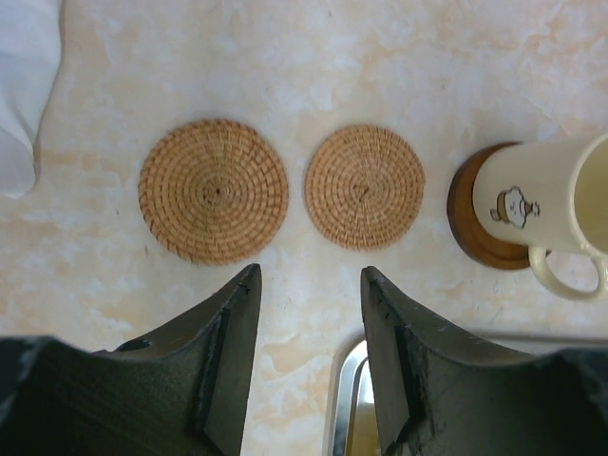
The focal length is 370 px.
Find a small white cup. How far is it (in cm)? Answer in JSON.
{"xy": [539, 192], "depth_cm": 23.4}
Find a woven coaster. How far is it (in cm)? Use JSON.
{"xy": [214, 192], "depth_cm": 27.5}
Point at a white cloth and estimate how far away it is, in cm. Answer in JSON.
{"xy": [30, 42], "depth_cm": 24.4}
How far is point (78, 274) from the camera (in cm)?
26.5
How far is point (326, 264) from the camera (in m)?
0.297
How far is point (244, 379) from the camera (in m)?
0.117
